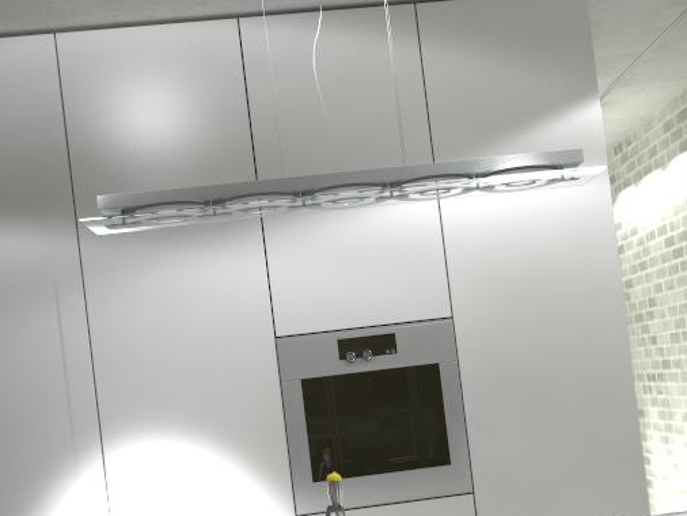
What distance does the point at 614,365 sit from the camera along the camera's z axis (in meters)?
4.75

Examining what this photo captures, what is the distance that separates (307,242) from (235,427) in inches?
30.4

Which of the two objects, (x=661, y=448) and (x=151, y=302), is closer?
(x=151, y=302)

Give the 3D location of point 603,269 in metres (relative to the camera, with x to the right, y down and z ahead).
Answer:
(1.04, 0.04, 4.79)

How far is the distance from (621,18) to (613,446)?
1.98 m

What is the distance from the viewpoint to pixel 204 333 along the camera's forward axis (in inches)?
186

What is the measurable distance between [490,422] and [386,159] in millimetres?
1122

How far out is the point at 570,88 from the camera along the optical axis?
4.86 meters

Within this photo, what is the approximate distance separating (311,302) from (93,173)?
97cm

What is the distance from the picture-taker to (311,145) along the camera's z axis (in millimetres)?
4807

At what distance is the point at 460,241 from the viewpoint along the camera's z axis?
4.78 meters

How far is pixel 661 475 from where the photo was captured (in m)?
8.32

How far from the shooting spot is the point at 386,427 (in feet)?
15.4

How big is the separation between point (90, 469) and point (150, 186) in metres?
1.11

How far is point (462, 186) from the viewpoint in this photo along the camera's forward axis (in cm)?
351

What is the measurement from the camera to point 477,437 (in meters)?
4.70

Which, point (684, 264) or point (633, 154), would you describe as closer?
point (684, 264)

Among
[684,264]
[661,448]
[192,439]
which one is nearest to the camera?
[192,439]

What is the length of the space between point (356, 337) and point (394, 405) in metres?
0.31

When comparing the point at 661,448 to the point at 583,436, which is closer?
the point at 583,436

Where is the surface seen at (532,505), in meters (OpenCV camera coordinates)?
(0.75, 0.98, 4.68)

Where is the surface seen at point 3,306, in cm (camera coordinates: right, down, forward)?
(-129, 19, 471)

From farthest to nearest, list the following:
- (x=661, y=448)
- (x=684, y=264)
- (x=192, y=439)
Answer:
(x=661, y=448) > (x=684, y=264) > (x=192, y=439)
